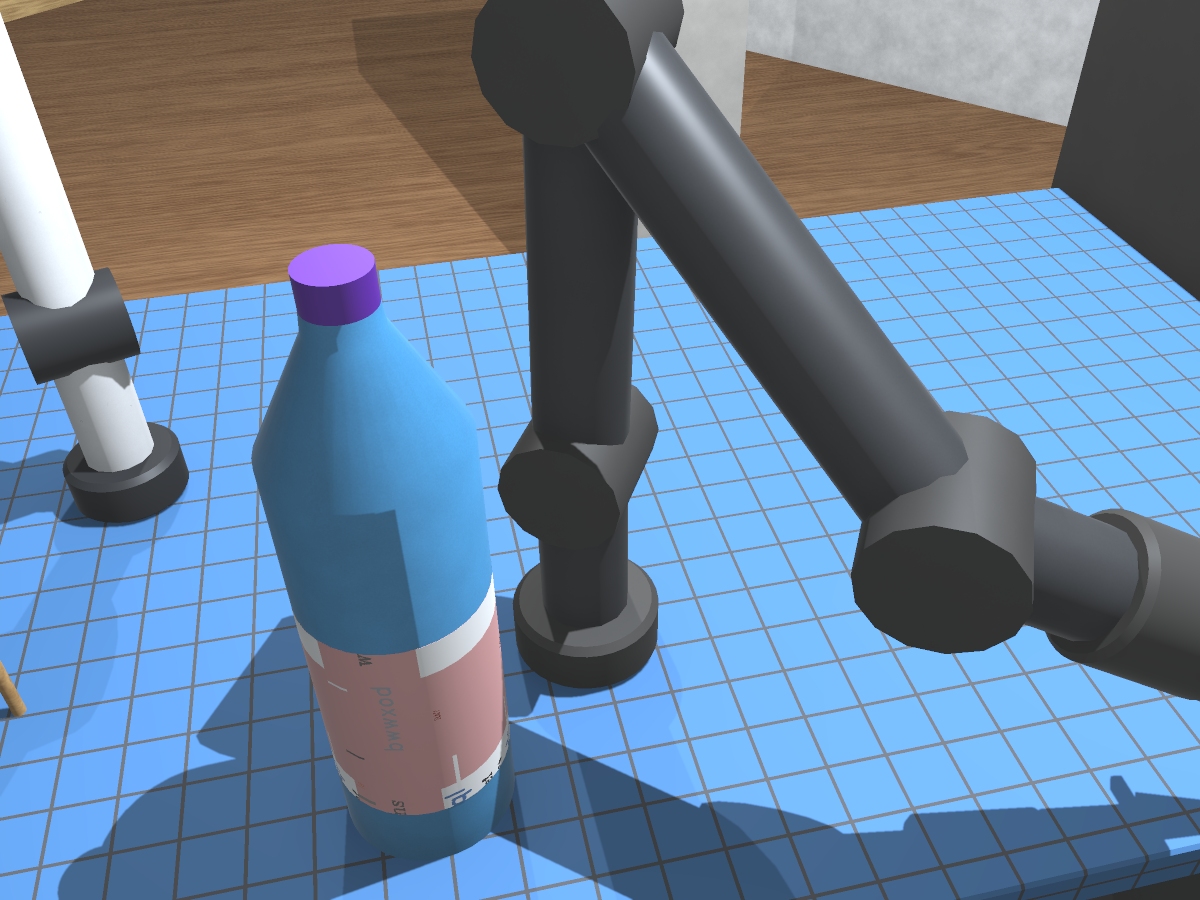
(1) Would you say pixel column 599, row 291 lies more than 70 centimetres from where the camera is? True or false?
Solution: False
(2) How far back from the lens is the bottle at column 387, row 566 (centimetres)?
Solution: Around 41.9 centimetres
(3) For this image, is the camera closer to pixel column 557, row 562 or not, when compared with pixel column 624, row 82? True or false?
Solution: False
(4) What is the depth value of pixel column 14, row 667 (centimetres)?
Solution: Around 64.7 centimetres
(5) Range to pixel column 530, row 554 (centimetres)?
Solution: Around 71.4 centimetres
